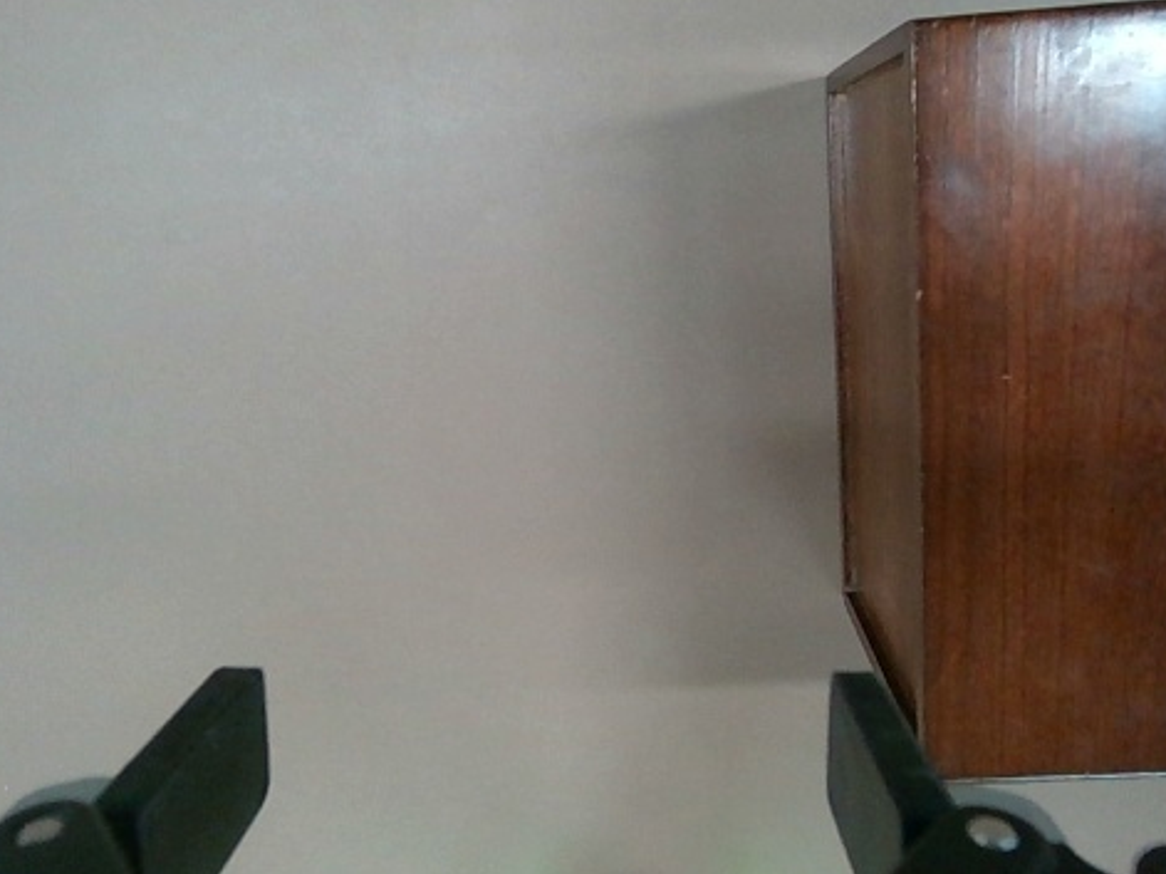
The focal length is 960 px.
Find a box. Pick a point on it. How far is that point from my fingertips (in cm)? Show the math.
Where the fingertips would meet: pixel (546, 722), depth ≈ 16.4 cm
Box: pixel (1144, 377), depth ≈ 40.7 cm
Forward = object depth - fingertip depth = 40.7 - 16.4 = 24.3 cm
Right of the fingertips ≈ 24.0 cm
Down from the fingertips ≈ -5.5 cm
Distance = √(forward² + right² + down²) = √(24.3² + 24.0² + (-5.5)²) = 34.6 cm
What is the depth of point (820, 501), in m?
0.642
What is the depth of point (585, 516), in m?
0.655
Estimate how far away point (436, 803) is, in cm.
70.1
